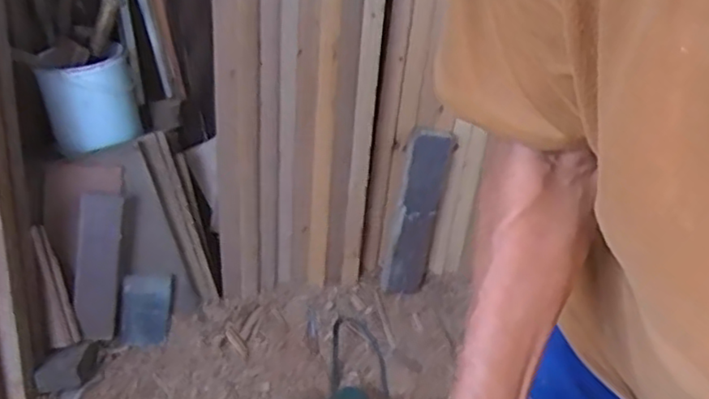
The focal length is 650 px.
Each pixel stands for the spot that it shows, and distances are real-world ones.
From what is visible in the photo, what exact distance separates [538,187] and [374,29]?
78.8 centimetres

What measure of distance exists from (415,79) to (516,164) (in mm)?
845

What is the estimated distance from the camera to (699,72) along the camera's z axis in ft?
0.801

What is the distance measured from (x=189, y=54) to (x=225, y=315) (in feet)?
1.897

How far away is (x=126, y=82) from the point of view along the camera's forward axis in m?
1.233

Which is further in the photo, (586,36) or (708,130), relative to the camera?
(586,36)

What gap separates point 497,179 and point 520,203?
0.081 ft

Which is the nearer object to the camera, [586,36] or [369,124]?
[586,36]

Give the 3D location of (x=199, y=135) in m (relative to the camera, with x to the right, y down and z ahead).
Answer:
(-0.334, -0.139, 1.400)

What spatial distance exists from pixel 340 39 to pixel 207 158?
377 millimetres

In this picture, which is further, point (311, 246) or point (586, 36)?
point (311, 246)

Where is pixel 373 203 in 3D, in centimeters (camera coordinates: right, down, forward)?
(3.9, 0.7, 132.5)

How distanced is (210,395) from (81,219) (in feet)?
1.280

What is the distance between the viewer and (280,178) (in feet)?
4.252

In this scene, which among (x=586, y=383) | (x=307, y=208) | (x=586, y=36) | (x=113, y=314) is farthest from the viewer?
(x=307, y=208)

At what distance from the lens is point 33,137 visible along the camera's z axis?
122.5 cm

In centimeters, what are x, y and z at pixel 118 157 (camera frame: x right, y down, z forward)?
(-43.3, -7.7, 119.0)

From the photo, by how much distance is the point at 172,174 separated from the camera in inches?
49.73

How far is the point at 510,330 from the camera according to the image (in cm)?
42.8

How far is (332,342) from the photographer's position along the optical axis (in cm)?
126.5

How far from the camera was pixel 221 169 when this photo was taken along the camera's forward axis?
1.271 meters

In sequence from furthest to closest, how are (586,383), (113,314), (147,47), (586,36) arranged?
(147,47), (113,314), (586,383), (586,36)

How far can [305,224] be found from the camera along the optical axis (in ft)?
4.379
